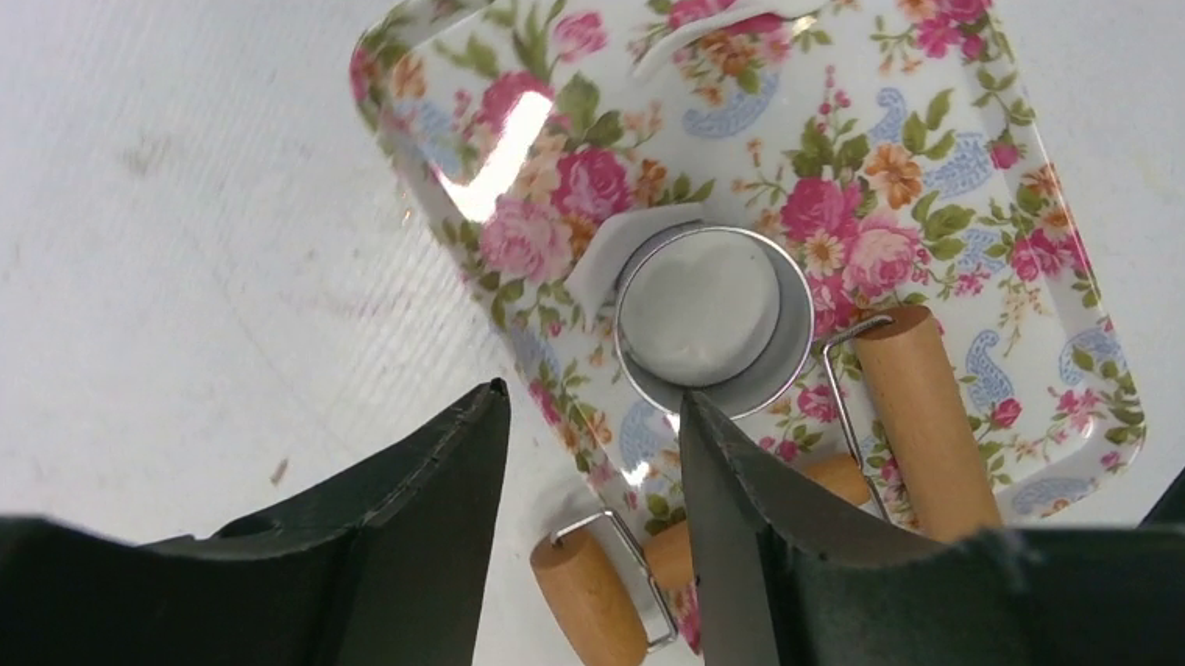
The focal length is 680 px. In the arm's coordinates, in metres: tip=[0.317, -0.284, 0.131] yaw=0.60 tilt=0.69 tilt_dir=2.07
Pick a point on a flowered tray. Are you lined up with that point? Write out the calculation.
Flowered tray: pixel (834, 122)
Spot straight below the gripper: (579, 308)
Error right in the picture: about 0.098 m
Error up in the picture: about 0.071 m
Picture right, in the arm's axes = (cos(yaw), sin(yaw)) = (cos(0.60), sin(0.60)) = (0.825, 0.565)
Picture up, in the arm's axes = (-sin(yaw), cos(yaw)) = (-0.565, 0.825)
Move = error right * picture right + error up * picture up = 0.098 * (0.825, 0.565) + 0.071 * (-0.565, 0.825) = (0.041, 0.114) m
Goal = tip + move = (0.317, -0.284) + (0.041, 0.114) = (0.358, -0.170) m
Length of the move = sqrt(0.041^2 + 0.114^2) = 0.121 m
Lined up (within 0.02 m)? 0.121 >= 0.02, so no
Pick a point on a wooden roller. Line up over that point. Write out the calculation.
Wooden roller: pixel (900, 348)
Spot straight below the gripper: (579, 308)
Error right in the picture: about 0.117 m
Error up in the picture: about -0.011 m
Picture right, in the arm's axes = (cos(yaw), sin(yaw)) = (cos(0.60), sin(0.60)) = (0.825, 0.565)
Picture up, in the arm's axes = (-sin(yaw), cos(yaw)) = (-0.565, 0.825)
Move = error right * picture right + error up * picture up = 0.117 * (0.825, 0.565) + (-0.011) * (-0.565, 0.825) = (0.103, 0.057) m
Goal = tip + move = (0.317, -0.284) + (0.103, 0.057) = (0.420, -0.227) m
Length of the move = sqrt(0.103^2 + 0.057^2) = 0.118 m
Lined up before the move (within 0.02 m)? 0.118 >= 0.02, so no
